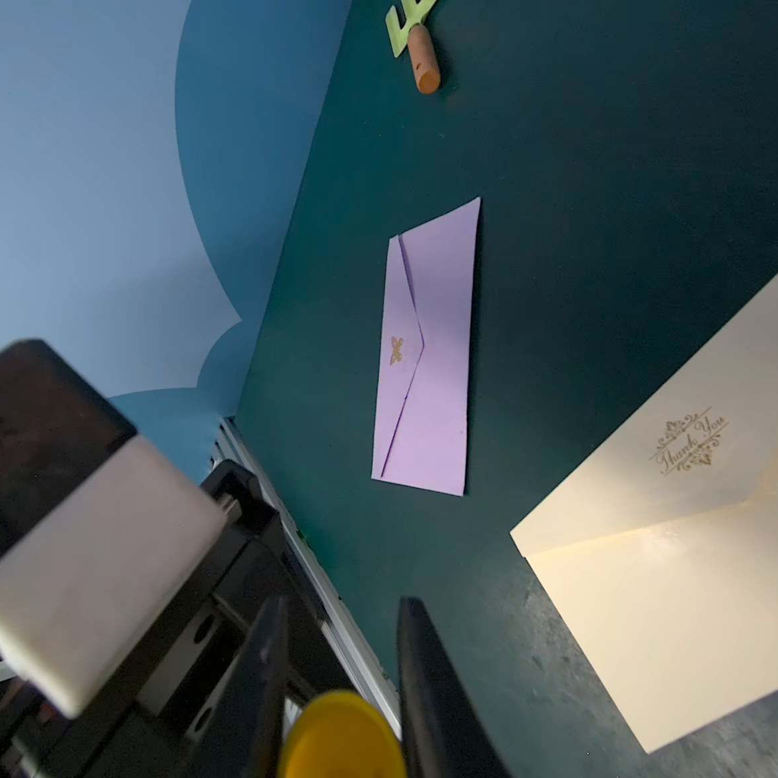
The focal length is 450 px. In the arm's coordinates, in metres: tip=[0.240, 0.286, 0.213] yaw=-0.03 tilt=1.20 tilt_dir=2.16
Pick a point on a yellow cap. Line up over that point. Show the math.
Yellow cap: at (339, 756)
Going straight down, the gripper lands at: (352, 631)
Offset right in the image: about 0.004 m
Offset up in the image: about -0.019 m
Image right, in the arm's axes = (cos(yaw), sin(yaw)) = (cos(-0.03), sin(-0.03)) = (1.000, -0.030)
Image up, in the arm's axes = (-sin(yaw), cos(yaw)) = (0.030, 1.000)
Move = offset right * image right + offset up * image up = 0.004 * (1.000, -0.030) + (-0.019) * (0.030, 1.000) = (0.003, -0.019) m
Goal = tip + move = (0.240, 0.286) + (0.003, -0.019) = (0.243, 0.267) m
Distance to move = sqrt(0.003^2 + (-0.019)^2) = 0.019 m
Lined up to begin with (within 0.02 m)? 0.019 < 0.02, so yes
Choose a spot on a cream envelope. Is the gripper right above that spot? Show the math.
Cream envelope: at (752, 534)
Going straight down, the gripper lands at: (352, 631)
Offset right in the image: about 0.019 m
Offset up in the image: about 0.027 m
Image right, in the arm's axes = (cos(yaw), sin(yaw)) = (cos(-0.03), sin(-0.03)) = (1.000, -0.030)
Image up, in the arm's axes = (-sin(yaw), cos(yaw)) = (0.030, 1.000)
Move = offset right * image right + offset up * image up = 0.019 * (1.000, -0.030) + 0.027 * (0.030, 1.000) = (0.020, 0.026) m
Goal = tip + move = (0.240, 0.286) + (0.020, 0.026) = (0.260, 0.312) m
Distance to move = sqrt(0.020^2 + 0.026^2) = 0.033 m
Lined up (within 0.02 m)? 0.033 >= 0.02, so no
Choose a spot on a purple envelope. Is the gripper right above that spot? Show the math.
Purple envelope: at (423, 370)
Going straight down, the gripper lands at: (352, 631)
Offset right in the image: about -0.160 m (measured parallel to the ground, though from here the point appears right of the landing spot)
Offset up in the image: about 0.160 m
Image right, in the arm's axes = (cos(yaw), sin(yaw)) = (cos(-0.03), sin(-0.03)) = (1.000, -0.030)
Image up, in the arm's axes = (-sin(yaw), cos(yaw)) = (0.030, 1.000)
Move = offset right * image right + offset up * image up = -0.160 * (1.000, -0.030) + 0.160 * (0.030, 1.000) = (-0.155, 0.165) m
Goal = tip + move = (0.240, 0.286) + (-0.155, 0.165) = (0.085, 0.451) m
Distance to move = sqrt((-0.155)^2 + 0.165^2) = 0.226 m
Lined up (within 0.02 m)? 0.226 >= 0.02, so no
